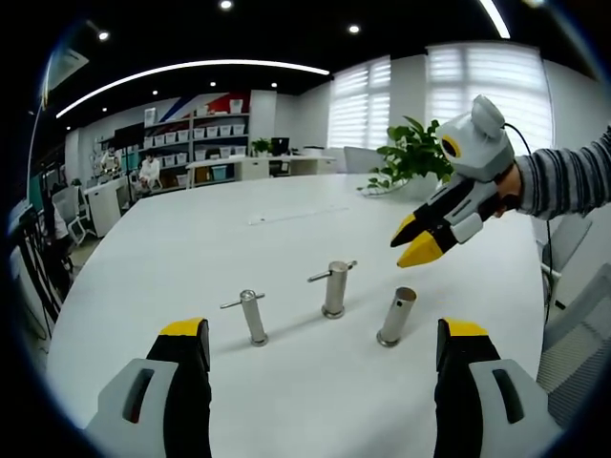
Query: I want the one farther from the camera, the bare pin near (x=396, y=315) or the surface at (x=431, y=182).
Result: surface at (x=431, y=182)
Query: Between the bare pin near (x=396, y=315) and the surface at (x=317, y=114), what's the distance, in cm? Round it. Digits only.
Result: 505
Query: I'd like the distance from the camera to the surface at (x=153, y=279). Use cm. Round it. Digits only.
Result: 23
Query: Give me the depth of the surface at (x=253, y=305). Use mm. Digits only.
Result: 152
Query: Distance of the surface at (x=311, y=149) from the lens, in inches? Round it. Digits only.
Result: 136
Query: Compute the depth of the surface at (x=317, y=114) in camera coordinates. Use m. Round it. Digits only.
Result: 4.26
